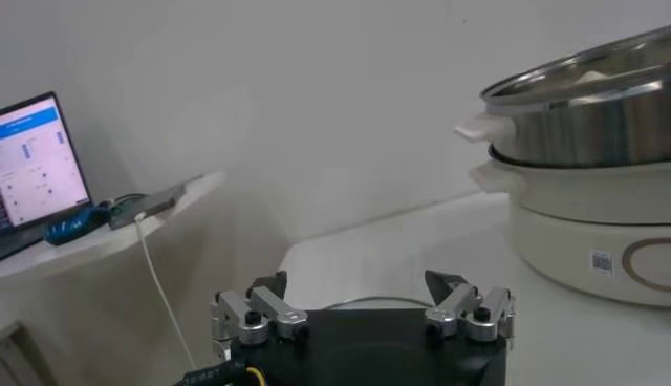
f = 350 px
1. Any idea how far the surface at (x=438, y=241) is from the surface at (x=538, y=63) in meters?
A string stretched from the surface at (x=438, y=241) to the surface at (x=538, y=63) would measure 0.384 meters.
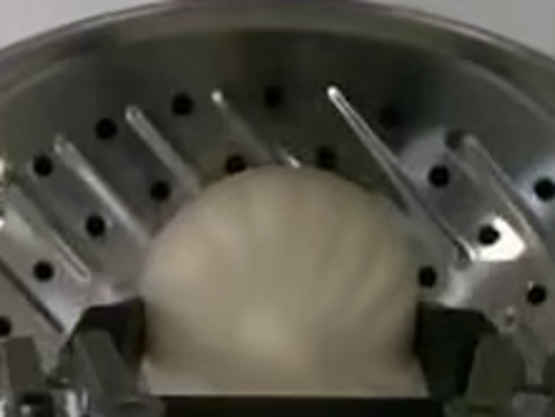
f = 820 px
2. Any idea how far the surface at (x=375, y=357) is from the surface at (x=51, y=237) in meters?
A string stretched from the surface at (x=375, y=357) to the surface at (x=51, y=237) would measure 0.108 meters.
